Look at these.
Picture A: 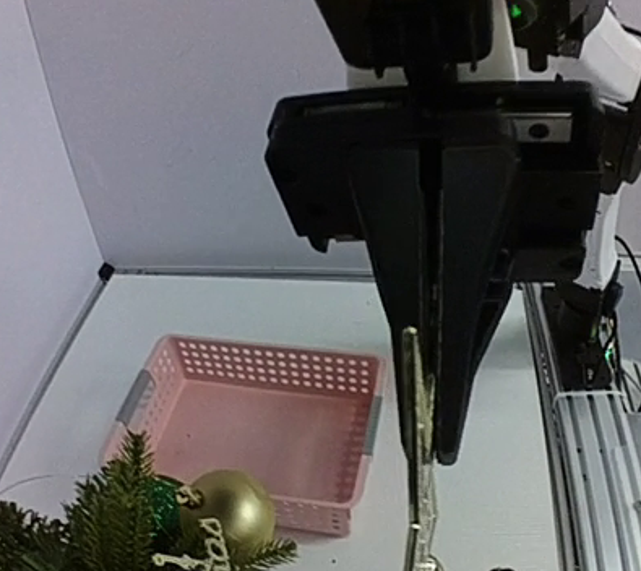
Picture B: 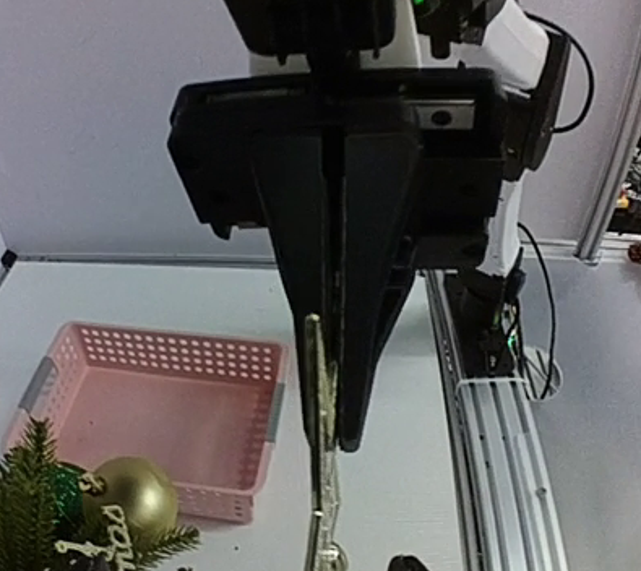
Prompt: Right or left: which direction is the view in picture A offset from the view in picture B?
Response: Left.

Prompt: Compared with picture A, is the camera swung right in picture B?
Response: Yes.

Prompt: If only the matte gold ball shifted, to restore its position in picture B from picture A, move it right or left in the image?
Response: Left.

